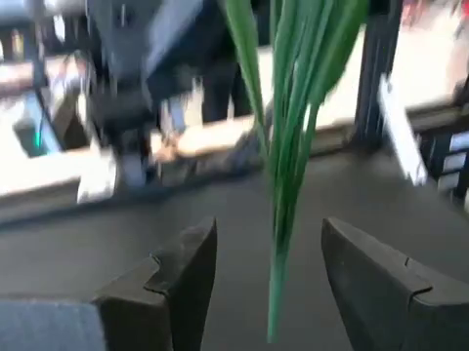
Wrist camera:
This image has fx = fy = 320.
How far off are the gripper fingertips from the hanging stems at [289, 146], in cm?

3.4 cm

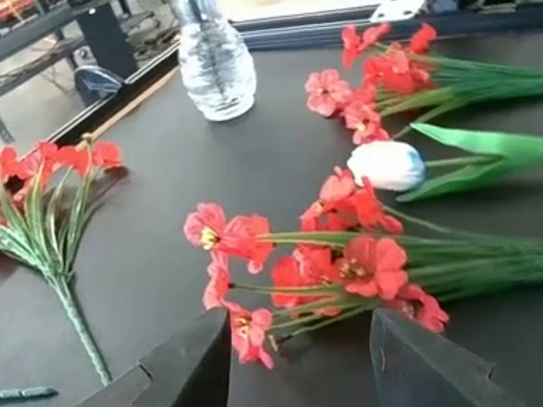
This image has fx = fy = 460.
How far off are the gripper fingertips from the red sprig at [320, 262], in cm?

13.5 cm

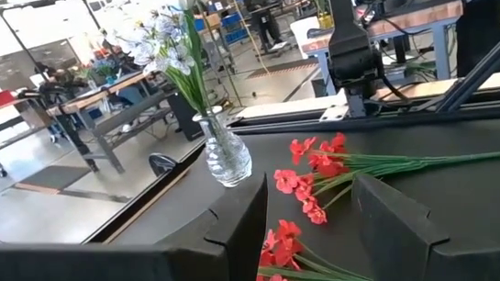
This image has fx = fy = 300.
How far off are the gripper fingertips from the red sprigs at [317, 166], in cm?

31.2 cm

